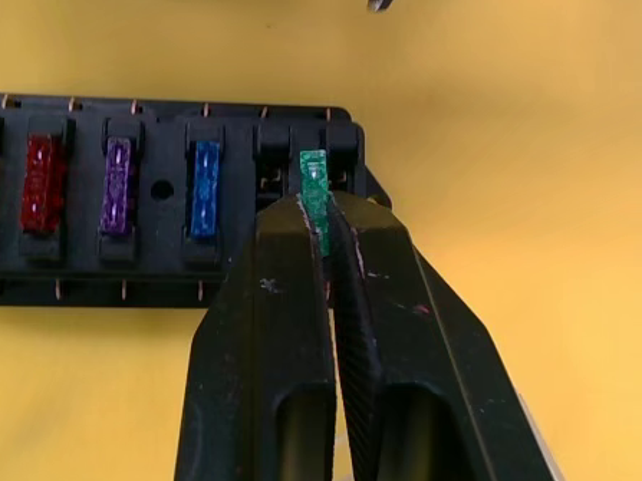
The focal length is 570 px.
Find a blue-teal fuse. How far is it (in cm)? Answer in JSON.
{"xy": [203, 227], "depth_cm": 11.8}
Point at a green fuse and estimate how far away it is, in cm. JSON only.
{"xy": [315, 184], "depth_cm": 10.4}
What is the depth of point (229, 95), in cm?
14.9
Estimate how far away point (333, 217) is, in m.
0.09
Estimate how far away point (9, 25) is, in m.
0.14
